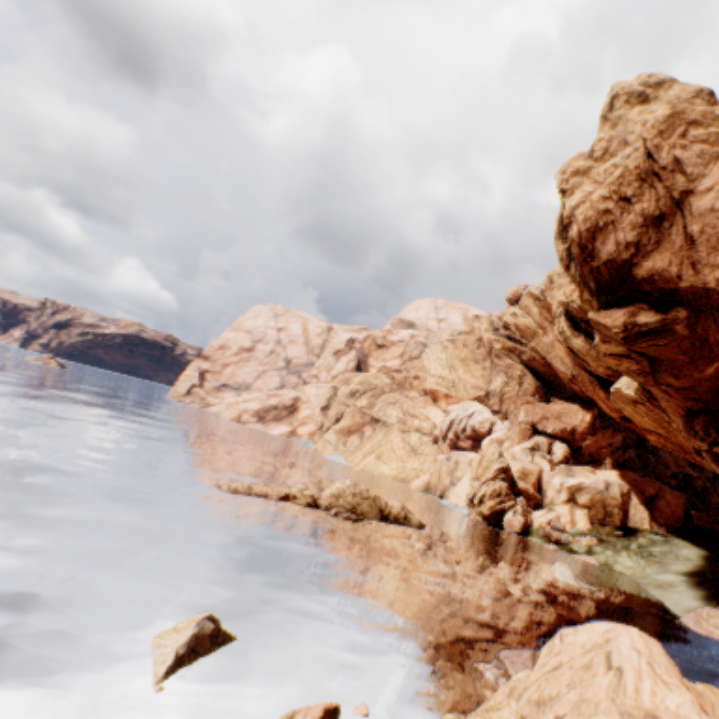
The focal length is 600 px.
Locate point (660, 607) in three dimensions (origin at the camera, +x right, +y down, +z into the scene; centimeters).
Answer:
(2254, 1859, 4117)

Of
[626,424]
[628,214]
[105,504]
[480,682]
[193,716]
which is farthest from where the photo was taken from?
[626,424]

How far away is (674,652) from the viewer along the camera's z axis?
99.3 ft

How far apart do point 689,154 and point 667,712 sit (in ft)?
117

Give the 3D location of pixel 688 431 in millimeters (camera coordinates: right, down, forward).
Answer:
(25138, 5539, 42451)

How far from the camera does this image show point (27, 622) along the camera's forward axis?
59.9 ft

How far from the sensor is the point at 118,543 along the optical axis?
1080 inches

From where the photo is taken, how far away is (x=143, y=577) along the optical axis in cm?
2392

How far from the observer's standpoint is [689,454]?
5530 cm

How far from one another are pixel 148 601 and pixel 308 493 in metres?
25.7

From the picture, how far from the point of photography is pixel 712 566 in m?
52.1

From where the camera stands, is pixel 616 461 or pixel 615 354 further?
pixel 616 461

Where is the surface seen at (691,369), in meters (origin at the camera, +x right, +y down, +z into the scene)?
(22.36, 0.73, 37.52)

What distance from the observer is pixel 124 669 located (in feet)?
54.8

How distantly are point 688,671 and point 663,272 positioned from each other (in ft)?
73.9

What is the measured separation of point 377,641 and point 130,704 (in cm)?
1003

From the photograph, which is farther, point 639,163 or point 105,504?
point 639,163

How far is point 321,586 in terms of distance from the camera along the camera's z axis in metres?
27.7

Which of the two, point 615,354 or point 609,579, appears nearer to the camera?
point 615,354

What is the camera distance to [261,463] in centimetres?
6563

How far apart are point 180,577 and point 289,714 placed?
10.6 m

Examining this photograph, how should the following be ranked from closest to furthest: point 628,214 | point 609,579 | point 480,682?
point 480,682 < point 628,214 < point 609,579

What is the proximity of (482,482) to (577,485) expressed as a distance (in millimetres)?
11157
